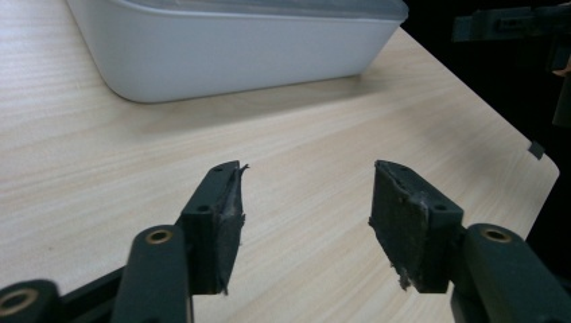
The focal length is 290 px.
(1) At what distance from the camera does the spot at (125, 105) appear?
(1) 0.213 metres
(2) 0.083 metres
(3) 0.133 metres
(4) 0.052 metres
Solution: (1)
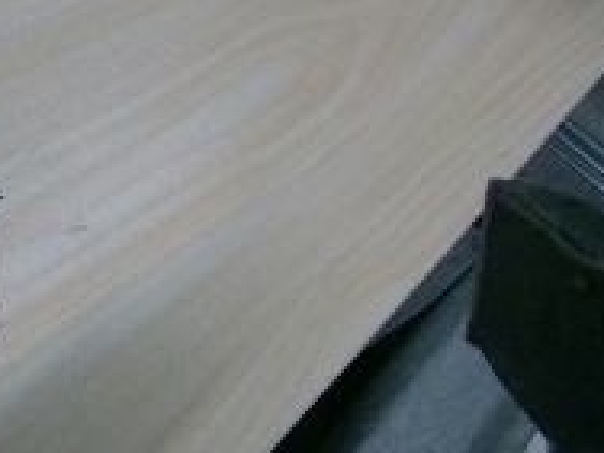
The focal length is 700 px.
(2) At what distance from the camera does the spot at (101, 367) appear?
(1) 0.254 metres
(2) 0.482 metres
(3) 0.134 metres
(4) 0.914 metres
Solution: (3)
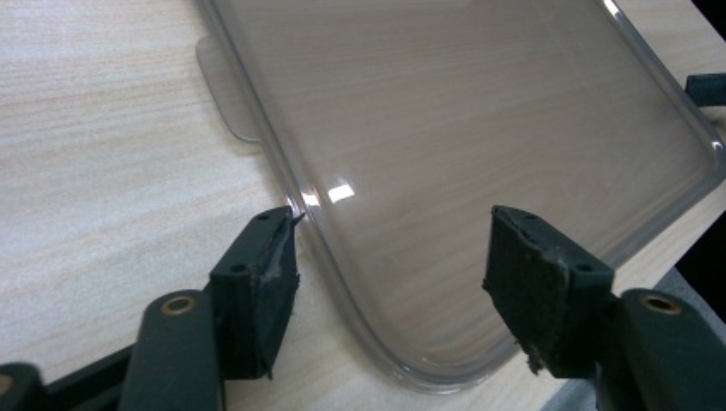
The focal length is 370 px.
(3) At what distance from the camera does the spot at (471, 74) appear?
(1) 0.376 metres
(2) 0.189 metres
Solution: (2)
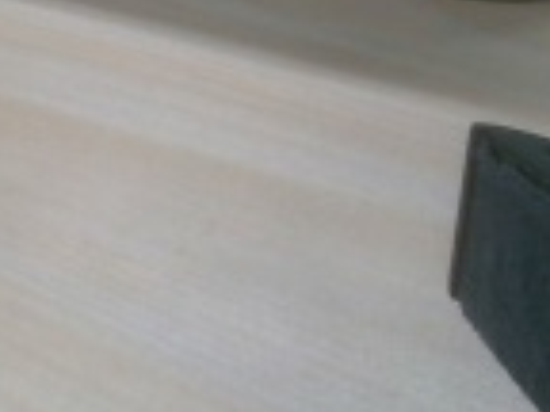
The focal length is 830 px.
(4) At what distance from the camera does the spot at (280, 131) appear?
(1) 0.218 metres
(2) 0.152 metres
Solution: (1)
